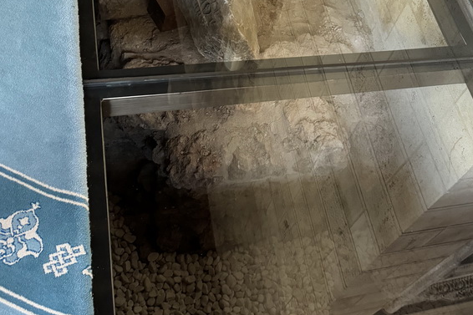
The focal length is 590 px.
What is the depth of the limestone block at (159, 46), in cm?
118.5
